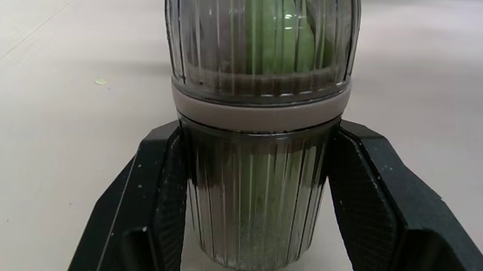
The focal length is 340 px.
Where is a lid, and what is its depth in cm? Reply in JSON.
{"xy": [263, 1], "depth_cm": 7.0}
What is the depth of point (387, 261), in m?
0.062
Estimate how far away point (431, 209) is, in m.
0.060
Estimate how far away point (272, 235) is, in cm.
9.4
